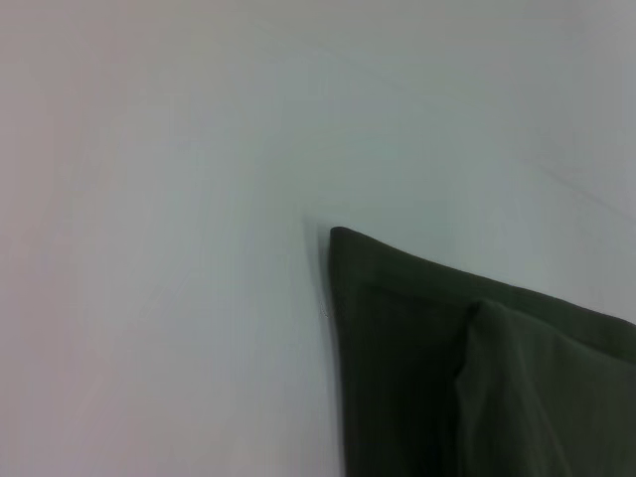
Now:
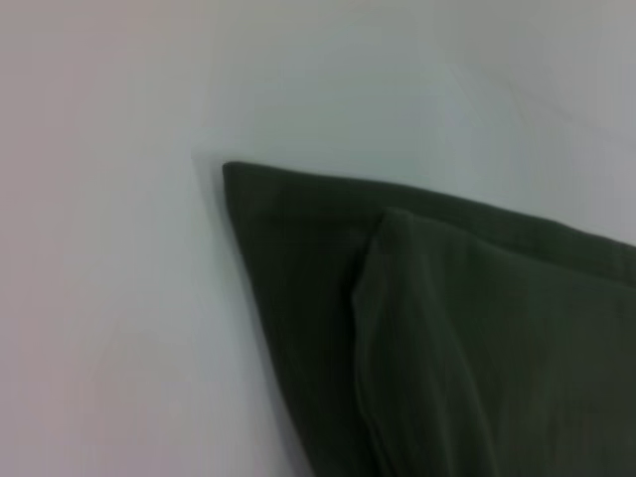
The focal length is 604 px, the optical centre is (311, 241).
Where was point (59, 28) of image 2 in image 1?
[196, 127]
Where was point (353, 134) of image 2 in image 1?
[437, 228]
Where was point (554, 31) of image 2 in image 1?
[613, 141]
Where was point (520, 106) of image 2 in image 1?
[586, 210]
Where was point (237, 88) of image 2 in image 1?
[338, 183]
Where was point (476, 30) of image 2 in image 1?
[543, 138]
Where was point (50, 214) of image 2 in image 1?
[186, 287]
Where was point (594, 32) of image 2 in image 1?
out of view
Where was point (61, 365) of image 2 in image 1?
[192, 427]
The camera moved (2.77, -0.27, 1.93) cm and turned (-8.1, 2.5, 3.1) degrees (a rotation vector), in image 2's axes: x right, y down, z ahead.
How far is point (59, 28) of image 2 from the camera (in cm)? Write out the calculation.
Same point in image 1: (196, 127)
Lens distortion: small
Corrected for the turn = (196, 127) rotated by (8.1, -2.5, -3.1) degrees = (155, 41)
Shift in x = 155 - 59 = 96 px
Pixels from centre = 155 - 311 = -156 px
Depth = (focal length · move right - pixels from centre · move ahead) / shift = (604 · 2.77 - (-156) · 1.93) / 96 = (1673.08 - (-301.08)) / 96 = 1974.16 / 96 = 20.6 cm
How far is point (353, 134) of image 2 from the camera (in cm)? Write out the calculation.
Same point in image 1: (437, 228)
Lens distortion: small
Corrected for the turn = (437, 228) rotated by (8.1, -2.5, -3.1) degrees = (408, 136)
Shift in x = 408 - 353 = 55 px
Pixels from centre = 408 - 311 = 97 px
Depth = (focal length · move right - pixels from centre · move ahead) / shift = (604 · 2.77 - 97 · 1.93) / 55 = (1673.08 - 187.21) / 55 = 1485.87 / 55 = 27.0 cm
